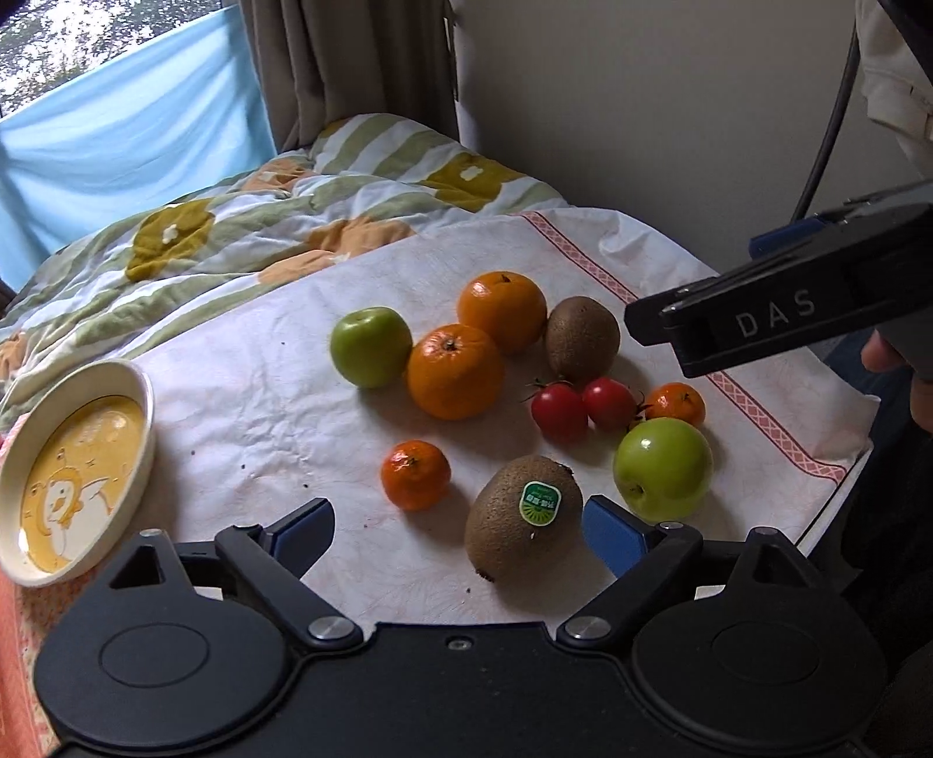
Passing an item from the spot of the green apple to the spot of the small mandarin at 414,473, which image direction does it move: right or left?
1) right
2) left
2)
In the picture, is moving to the green apple from the centre a move away from or towards the left edge?
1) away from
2) towards
1)
Viewed in portrait after an anticlockwise quarter-turn, does the white cloth at 245,409 lie toward the top or bottom?
1) top
2) bottom
2)
